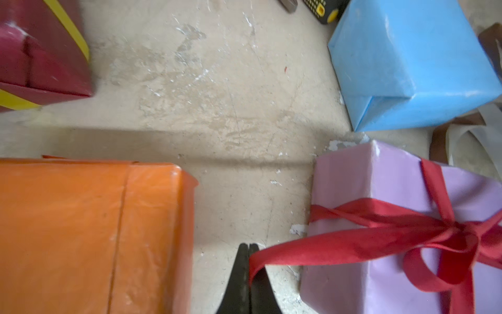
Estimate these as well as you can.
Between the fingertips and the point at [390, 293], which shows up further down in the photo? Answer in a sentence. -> The point at [390, 293] is further down in the photo.
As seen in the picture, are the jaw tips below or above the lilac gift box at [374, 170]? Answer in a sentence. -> The jaw tips appear below the lilac gift box at [374, 170] in the picture.
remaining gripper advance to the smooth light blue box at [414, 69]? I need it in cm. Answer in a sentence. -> The gripper's remaining advance to be level with the smooth light blue box at [414, 69] is 12.2 cm.
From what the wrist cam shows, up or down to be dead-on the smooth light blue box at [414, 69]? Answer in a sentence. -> From the wrist cam's viewpoint, getting the tool on the smooth light blue box at [414, 69] means going up.
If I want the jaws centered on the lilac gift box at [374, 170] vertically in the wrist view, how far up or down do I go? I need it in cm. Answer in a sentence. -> For the arm to point straight at the lilac gift box at [374, 170], its up/down shift in the gripper's own frame is 1.9 cm up.
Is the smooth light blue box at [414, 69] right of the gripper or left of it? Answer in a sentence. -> In the photo, the smooth light blue box at [414, 69] is found to the right of the gripper.
